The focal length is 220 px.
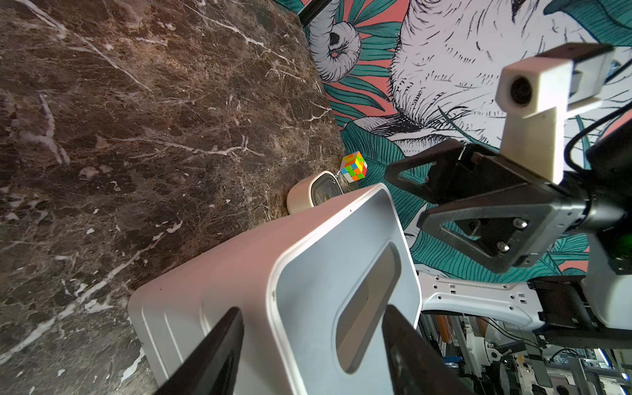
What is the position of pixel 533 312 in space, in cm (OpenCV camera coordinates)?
(35.9, 18.3, 35.6)

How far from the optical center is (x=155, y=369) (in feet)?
0.723

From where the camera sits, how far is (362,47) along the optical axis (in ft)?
2.270

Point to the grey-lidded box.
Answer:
(307, 273)

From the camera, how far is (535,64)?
14.3 centimetres

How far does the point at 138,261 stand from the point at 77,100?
17.9cm

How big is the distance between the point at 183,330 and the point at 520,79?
274mm

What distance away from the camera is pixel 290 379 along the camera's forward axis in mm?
89

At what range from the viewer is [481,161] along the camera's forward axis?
18.6cm

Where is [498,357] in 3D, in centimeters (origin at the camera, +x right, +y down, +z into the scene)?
(94.8, 78.3, 111.6)

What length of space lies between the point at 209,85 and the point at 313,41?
1.771ft

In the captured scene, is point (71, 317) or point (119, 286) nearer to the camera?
point (71, 317)

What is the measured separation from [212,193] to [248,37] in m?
0.358

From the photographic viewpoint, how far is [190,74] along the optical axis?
1.174 ft

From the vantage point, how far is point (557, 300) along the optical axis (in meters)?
0.356

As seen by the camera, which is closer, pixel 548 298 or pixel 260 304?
pixel 260 304

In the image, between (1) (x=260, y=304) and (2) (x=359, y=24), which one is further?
(2) (x=359, y=24)

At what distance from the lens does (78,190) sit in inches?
8.93
